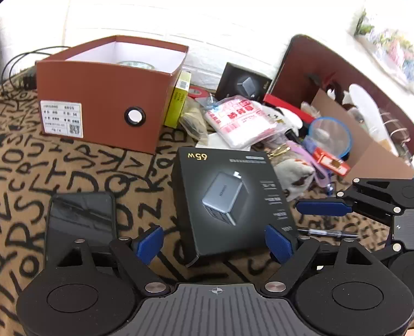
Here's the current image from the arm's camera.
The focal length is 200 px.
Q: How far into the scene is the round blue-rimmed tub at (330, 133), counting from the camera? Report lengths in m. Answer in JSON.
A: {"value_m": 0.382}
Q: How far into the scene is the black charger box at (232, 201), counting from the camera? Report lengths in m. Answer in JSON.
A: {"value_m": 0.167}
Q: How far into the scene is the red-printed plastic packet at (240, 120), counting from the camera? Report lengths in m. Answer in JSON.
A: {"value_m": 0.331}
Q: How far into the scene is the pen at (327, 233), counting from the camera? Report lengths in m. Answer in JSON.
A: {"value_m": 0.234}
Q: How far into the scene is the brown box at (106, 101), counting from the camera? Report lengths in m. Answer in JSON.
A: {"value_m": 0.206}
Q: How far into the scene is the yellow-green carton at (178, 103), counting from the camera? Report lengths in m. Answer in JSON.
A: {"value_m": 0.289}
